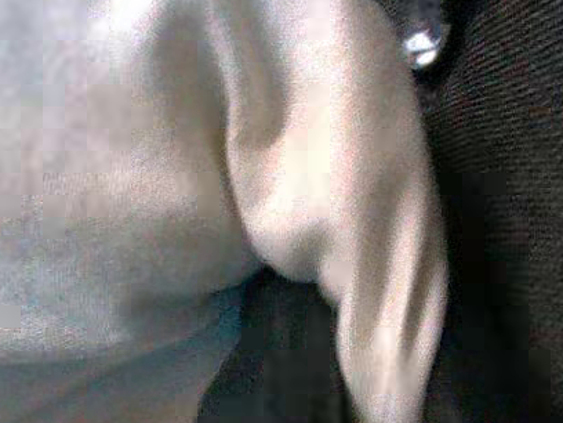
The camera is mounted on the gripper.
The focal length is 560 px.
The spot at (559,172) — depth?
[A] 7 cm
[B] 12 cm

[A] 7 cm

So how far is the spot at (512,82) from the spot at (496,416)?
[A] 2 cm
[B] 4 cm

[B] 4 cm

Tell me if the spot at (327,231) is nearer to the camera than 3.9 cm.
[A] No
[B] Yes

[A] No

